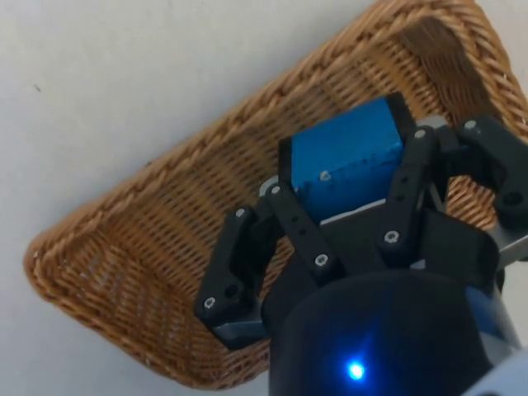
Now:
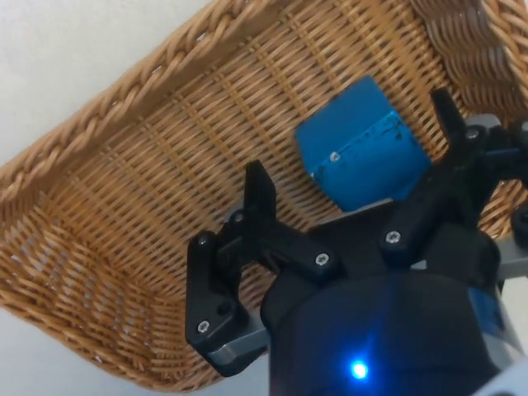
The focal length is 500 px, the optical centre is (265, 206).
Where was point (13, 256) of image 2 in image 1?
[81, 274]
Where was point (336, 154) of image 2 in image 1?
moved
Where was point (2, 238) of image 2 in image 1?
[74, 258]
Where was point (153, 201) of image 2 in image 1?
[198, 227]
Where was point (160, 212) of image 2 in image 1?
[203, 236]
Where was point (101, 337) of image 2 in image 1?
[150, 342]
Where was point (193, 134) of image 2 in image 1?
[236, 172]
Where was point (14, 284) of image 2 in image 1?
[82, 298]
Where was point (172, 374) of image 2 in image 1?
[209, 374]
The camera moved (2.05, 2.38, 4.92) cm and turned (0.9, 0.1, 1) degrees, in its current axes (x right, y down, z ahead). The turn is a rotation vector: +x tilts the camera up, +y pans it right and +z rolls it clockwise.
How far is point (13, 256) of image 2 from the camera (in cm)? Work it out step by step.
Same point in image 1: (81, 274)
Lens distortion: small
Without the rotation = (81, 274) rotated by (-0.9, -0.1, -1) degrees = (81, 285)
Parallax in x = 81 - 13 = 68 px
Pixels from centre = 81 - 265 = -184 px
Depth = (focal length * move right - pixels from centre * move ahead) / parallax = (500 * 2.05 - (-184) * 4.92) / 68 = (1025 - (-905.28)) / 68 = 1930.28 / 68 = 28.4 cm
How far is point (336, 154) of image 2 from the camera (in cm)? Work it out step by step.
Same point in image 1: it moved, so can't triangulate
Depth by eye ≈ 23.7 cm
